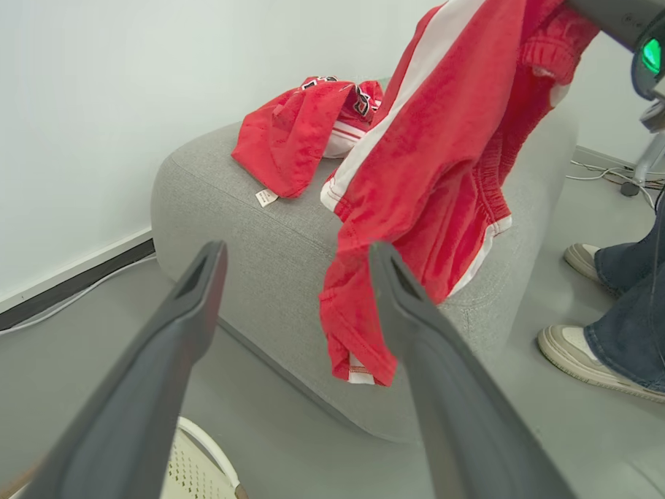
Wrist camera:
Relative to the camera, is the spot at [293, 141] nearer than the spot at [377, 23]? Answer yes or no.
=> Yes.
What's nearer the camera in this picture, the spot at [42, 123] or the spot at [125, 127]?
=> spot at [42, 123]
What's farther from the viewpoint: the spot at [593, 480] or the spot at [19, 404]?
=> spot at [593, 480]
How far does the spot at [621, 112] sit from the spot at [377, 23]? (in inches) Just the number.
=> 41.6
